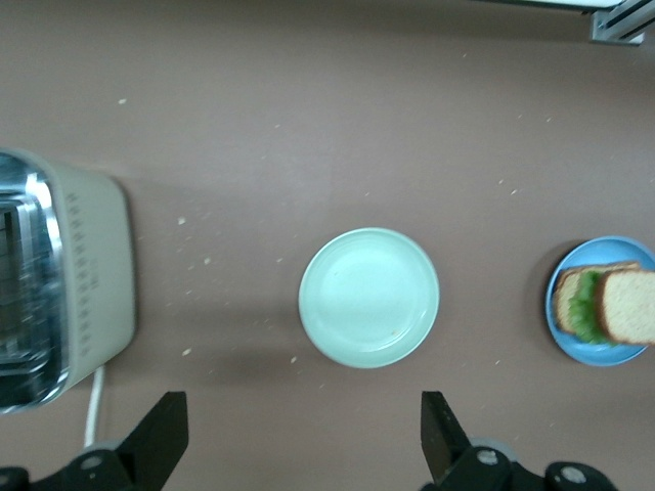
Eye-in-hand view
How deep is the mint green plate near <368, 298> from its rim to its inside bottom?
1.2 centimetres
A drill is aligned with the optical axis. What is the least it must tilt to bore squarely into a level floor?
6°
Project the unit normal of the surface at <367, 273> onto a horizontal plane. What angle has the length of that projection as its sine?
1°
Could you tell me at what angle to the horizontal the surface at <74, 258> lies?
88°
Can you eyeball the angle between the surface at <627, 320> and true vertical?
85°
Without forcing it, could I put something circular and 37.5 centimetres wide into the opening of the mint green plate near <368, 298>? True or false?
False
